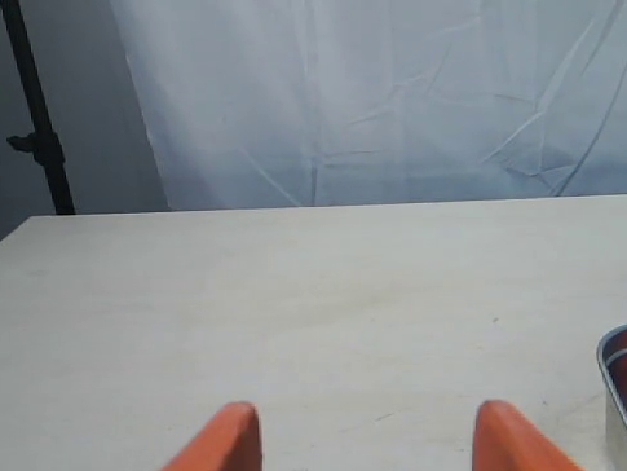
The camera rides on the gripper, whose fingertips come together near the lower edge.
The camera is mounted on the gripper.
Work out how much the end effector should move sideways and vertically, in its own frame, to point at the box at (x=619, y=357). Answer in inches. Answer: right by 5.8 in, down by 3.8 in
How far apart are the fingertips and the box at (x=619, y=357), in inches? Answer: 11.4 in
